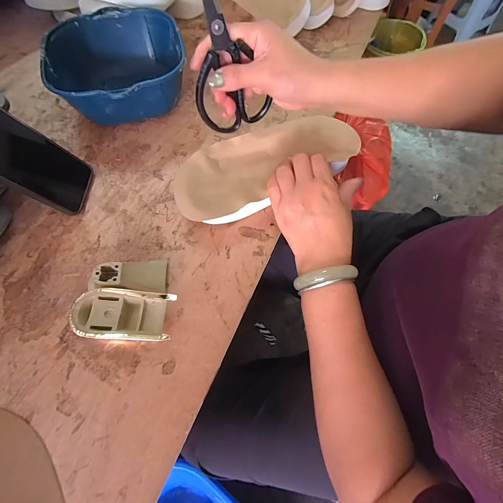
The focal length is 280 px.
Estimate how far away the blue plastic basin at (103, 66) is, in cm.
41.2
